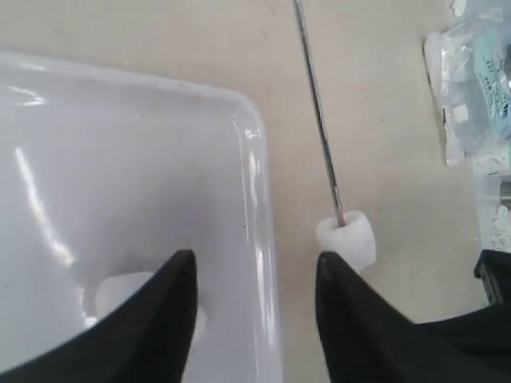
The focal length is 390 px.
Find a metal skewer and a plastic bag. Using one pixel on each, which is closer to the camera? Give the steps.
Metal skewer: pixel (339, 207), depth ≈ 37.0 cm
Plastic bag: pixel (474, 85), depth ≈ 62.5 cm
Depths: 37.0 < 62.5
Closer: metal skewer
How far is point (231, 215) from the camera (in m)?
0.259
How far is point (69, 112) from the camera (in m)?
0.187
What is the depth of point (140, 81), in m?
0.209
